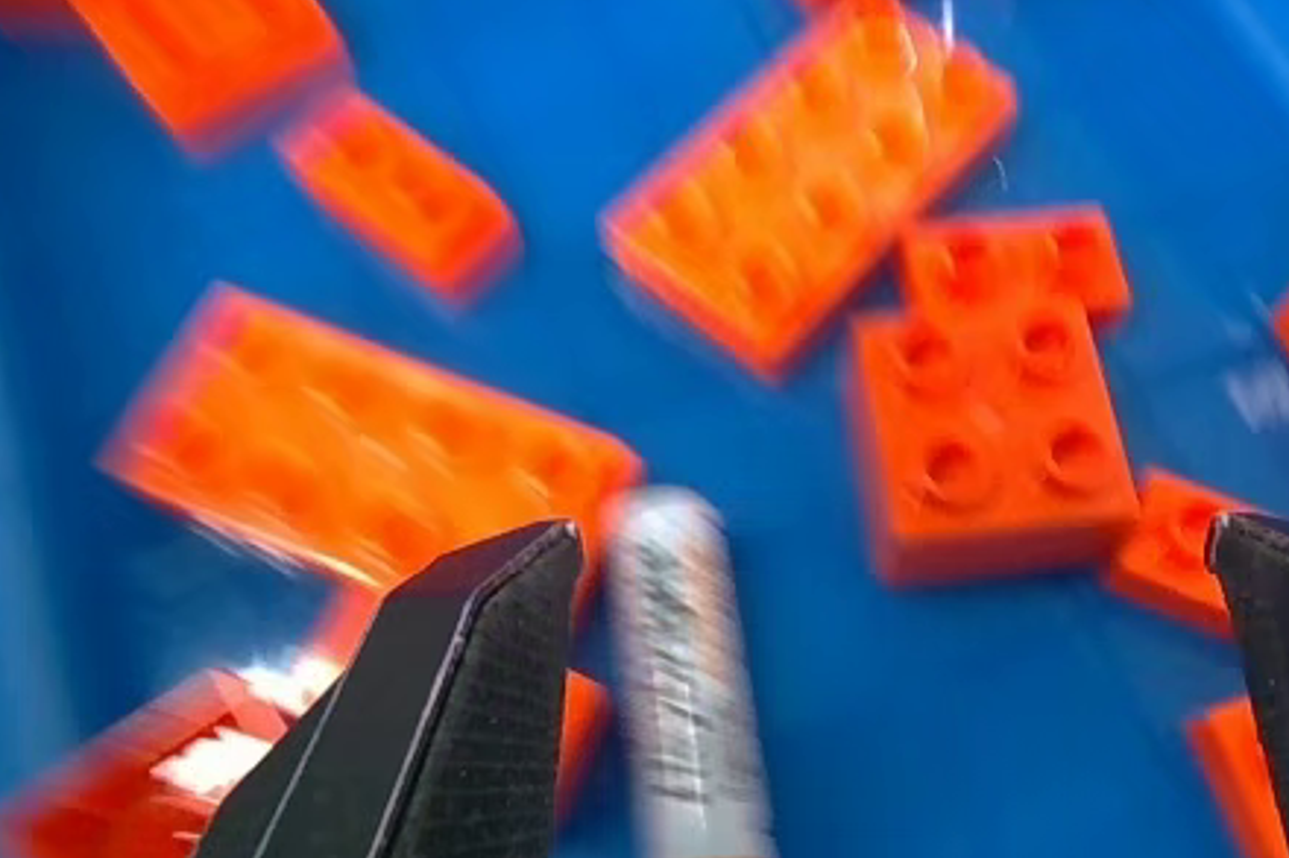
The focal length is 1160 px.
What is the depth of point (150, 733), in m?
0.131
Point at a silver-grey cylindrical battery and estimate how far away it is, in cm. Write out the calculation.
Position in the image: (698, 786)
Edge pixels: (622, 695), (746, 677)
Size in pixels = sqrt((746 - 622)^2 + (695 - 677)^2) = 125 px
Physical size: about 1.6 cm
Depth = focal length * physical size / size in pixels = 1160 * 1.6 / 125 = 14.8 cm
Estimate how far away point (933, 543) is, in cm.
14.8
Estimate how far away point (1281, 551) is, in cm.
9.1
